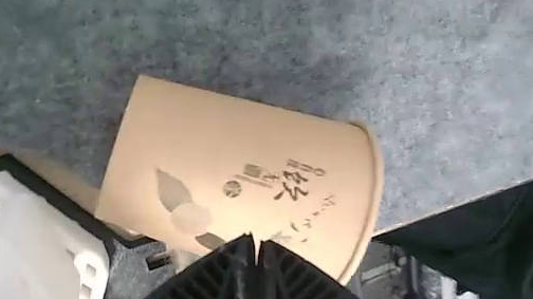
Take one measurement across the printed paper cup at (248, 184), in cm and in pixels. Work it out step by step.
Real size: about 9.3 cm
Endpoints: (112, 152), (377, 214)
Size in pixels = sqrt((377 - 112)^2 + (214 - 152)^2) = 272 px
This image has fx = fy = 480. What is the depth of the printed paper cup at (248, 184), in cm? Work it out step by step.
Depth = focal length * real size / size in pixels = 480 * 9.3 / 272 = 16.4 cm
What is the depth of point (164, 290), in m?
0.104
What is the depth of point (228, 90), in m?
0.201
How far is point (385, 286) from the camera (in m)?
1.128
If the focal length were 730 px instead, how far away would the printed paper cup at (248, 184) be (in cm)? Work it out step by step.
Depth = focal length * real size / size in pixels = 730 * 9.3 / 272 = 25.0 cm
